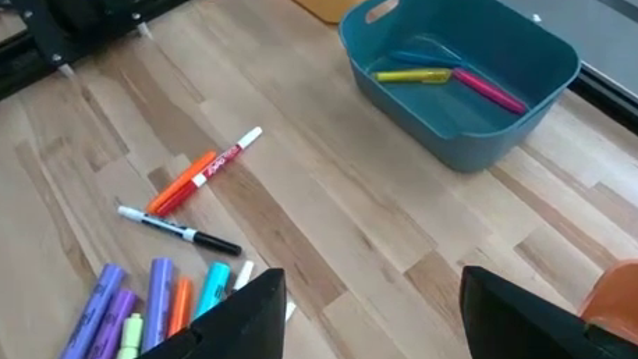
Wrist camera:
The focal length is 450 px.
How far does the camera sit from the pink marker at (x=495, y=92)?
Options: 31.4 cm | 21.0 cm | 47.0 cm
47.0 cm
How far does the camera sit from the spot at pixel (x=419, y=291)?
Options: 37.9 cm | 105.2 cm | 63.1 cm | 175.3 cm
37.9 cm
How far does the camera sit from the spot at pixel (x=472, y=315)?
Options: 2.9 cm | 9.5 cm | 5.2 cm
9.5 cm
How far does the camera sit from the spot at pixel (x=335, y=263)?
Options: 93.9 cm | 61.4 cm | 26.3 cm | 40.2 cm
40.2 cm
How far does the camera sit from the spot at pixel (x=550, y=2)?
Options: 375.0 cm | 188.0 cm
188.0 cm
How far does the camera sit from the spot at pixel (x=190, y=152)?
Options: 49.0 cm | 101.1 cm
49.0 cm
